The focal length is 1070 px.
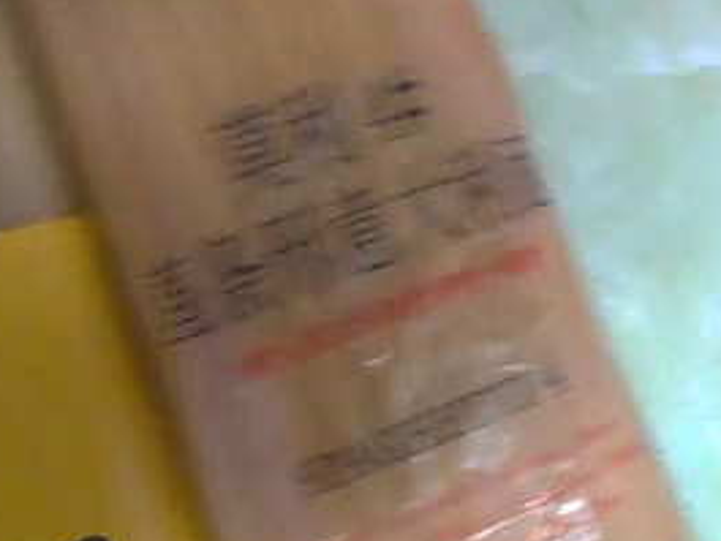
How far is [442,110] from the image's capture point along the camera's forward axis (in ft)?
0.585

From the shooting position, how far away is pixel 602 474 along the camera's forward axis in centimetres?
17.5

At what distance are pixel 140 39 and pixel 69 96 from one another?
15 millimetres

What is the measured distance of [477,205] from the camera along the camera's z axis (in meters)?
0.176

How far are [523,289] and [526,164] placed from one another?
0.022m

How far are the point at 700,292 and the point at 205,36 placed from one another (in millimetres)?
107

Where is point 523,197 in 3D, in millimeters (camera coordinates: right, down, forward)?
(28, -13, 180)

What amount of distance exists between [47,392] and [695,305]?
121 mm

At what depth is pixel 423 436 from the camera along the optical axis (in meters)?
0.170

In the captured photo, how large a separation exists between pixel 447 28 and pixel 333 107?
26 millimetres

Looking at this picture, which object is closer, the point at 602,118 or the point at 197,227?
the point at 197,227

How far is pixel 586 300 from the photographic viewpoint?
181 millimetres

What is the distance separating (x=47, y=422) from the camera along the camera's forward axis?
0.169m

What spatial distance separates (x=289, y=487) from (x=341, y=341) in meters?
0.024

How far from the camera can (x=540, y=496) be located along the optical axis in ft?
0.564

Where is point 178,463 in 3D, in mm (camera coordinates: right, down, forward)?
(-28, 30, 173)

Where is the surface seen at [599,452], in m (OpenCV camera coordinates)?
(0.039, 0.030, 0.175)

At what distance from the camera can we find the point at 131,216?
174mm

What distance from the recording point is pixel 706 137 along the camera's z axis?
0.211 m

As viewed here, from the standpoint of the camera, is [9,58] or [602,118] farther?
[602,118]
